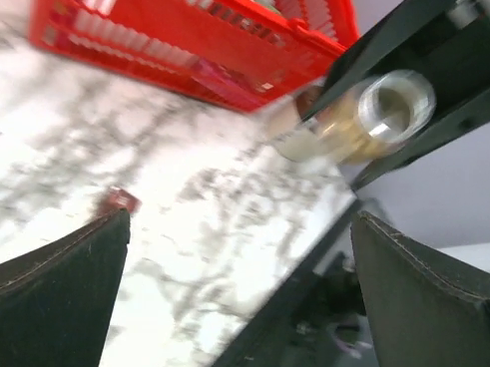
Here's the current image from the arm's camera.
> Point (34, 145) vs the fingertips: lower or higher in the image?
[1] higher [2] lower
1
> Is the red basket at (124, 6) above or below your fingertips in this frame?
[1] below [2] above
2
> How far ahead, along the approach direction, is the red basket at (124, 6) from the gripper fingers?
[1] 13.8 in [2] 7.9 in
1
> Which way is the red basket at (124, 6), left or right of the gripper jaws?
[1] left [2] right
1
